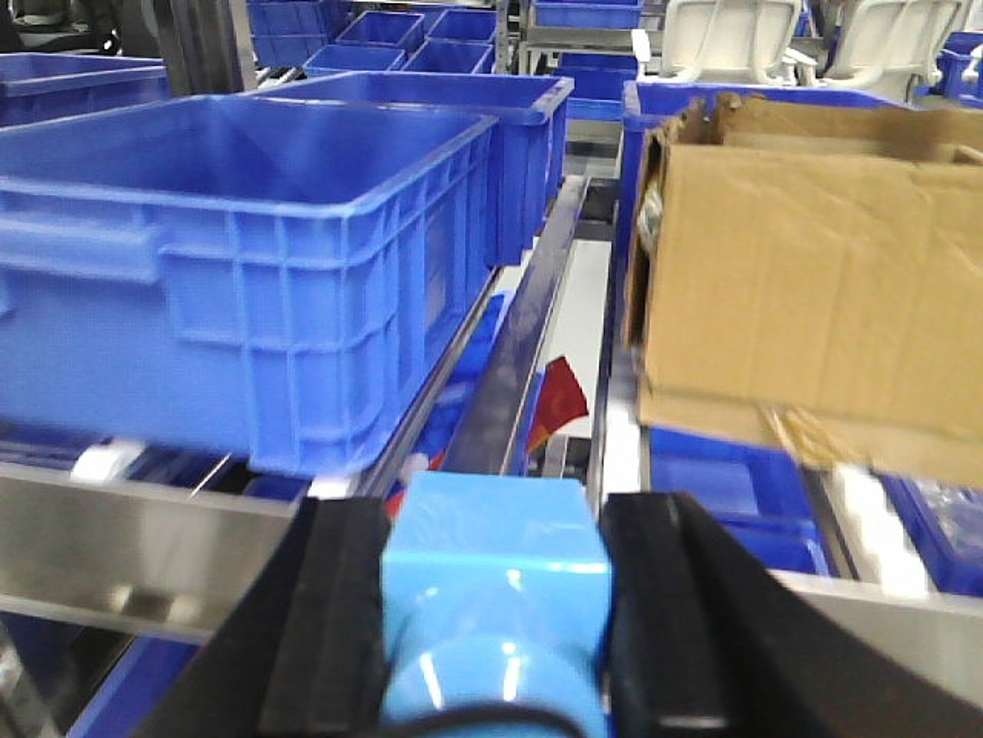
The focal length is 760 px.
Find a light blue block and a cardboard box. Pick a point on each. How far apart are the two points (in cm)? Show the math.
Light blue block: at (489, 577), depth: about 9.8 cm
Cardboard box: at (816, 292), depth: about 43.9 cm
Gap in the image plane: about 19.6 cm
Depth gap = 43.9 - 9.8 = 34.1 cm
Distance = sqrt(gap in the image plane^2 + depth gap^2) = sqrt(19.6^2 + 34.1^2) = 39.3 cm
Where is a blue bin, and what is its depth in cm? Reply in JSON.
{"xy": [246, 246], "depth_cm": 38.3}
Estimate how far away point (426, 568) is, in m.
0.10
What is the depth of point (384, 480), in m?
0.46
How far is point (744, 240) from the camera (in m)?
0.44
